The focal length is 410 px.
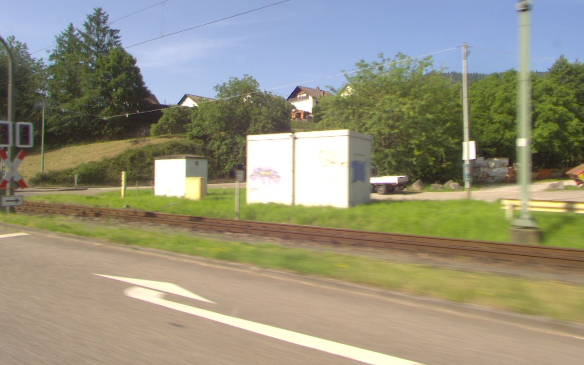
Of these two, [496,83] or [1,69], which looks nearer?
[496,83]

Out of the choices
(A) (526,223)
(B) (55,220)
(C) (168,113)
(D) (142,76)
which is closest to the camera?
(A) (526,223)

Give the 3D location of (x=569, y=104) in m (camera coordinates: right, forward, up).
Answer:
(36.37, 53.08, 9.78)

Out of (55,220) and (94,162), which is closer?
(55,220)

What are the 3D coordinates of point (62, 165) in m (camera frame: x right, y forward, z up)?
(-27.30, 48.98, 1.96)

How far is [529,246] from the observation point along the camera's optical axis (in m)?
9.90

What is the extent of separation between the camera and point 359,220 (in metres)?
13.9

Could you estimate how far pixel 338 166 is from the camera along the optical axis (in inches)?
641

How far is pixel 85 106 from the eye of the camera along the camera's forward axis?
6214cm

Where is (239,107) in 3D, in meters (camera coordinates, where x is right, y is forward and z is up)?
(-7.46, 58.22, 10.29)

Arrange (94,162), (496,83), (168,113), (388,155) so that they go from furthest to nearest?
(168,113)
(496,83)
(94,162)
(388,155)

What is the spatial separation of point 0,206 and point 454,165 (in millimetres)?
37461

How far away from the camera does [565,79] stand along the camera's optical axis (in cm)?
6069

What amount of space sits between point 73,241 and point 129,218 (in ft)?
15.4

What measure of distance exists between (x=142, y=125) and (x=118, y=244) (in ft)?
212

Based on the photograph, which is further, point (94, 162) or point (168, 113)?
point (168, 113)

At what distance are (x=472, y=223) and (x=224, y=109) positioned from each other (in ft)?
159

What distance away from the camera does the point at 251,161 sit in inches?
735

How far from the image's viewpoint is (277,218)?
50.9 feet

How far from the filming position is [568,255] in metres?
7.98

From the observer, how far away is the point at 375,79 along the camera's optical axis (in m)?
36.3

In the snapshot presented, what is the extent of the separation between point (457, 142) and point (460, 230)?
27953mm

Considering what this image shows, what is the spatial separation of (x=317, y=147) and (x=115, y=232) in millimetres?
9446
